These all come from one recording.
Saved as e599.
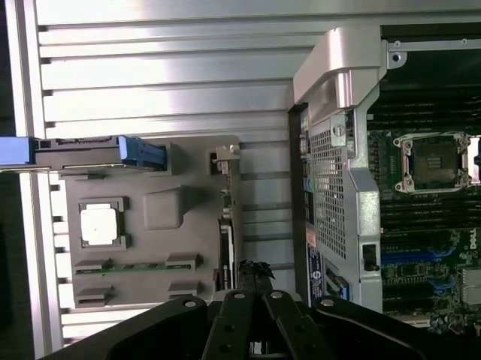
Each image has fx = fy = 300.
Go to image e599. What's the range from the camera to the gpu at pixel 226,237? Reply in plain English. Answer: Roughly 299 millimeters.
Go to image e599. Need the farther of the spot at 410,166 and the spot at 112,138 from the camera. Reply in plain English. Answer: The spot at 410,166 is the more distant one.
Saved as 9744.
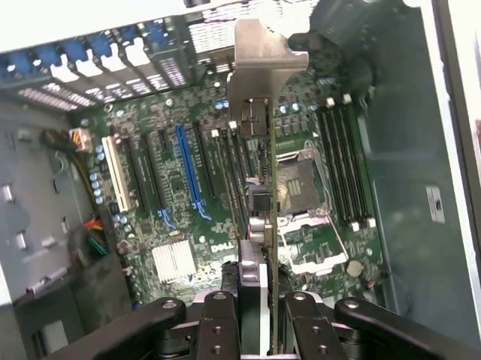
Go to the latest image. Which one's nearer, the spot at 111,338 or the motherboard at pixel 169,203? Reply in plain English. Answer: The nearer one is the spot at 111,338.
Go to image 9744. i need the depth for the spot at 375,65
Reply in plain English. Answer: About 287 millimeters.
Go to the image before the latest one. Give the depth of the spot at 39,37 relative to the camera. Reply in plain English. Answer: The camera is 362 millimeters from the spot at 39,37.
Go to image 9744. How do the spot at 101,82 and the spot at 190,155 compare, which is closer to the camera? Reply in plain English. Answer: The spot at 101,82 is nearer.
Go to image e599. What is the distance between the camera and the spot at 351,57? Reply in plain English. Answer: Approximately 209 millimeters.
